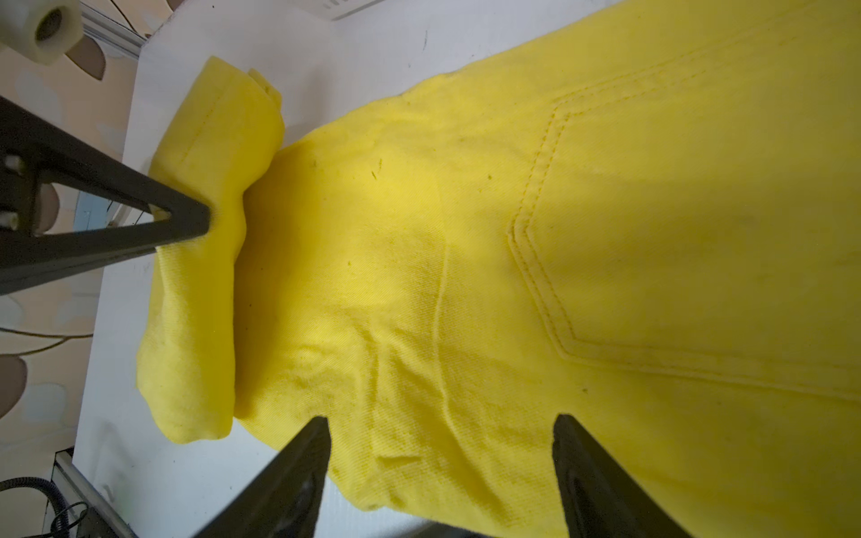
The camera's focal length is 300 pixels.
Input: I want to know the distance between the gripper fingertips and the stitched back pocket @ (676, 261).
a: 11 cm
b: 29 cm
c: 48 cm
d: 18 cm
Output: a
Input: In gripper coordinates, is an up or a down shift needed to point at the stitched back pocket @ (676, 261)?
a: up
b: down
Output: a
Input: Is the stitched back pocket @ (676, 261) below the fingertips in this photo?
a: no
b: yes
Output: a
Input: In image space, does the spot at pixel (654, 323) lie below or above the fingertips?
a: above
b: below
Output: a
